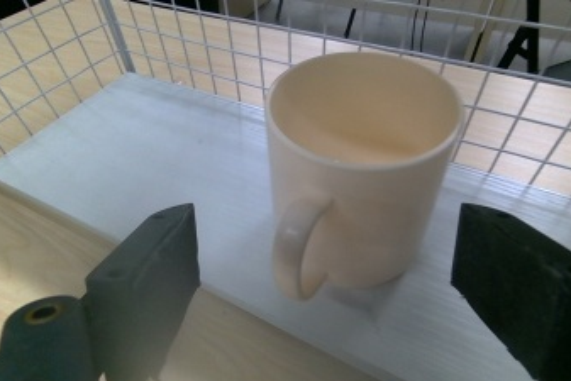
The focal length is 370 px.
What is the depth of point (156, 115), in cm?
30.8
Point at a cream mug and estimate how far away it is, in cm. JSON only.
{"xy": [360, 170], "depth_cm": 12.6}
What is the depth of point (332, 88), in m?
0.18
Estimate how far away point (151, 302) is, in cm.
7.3
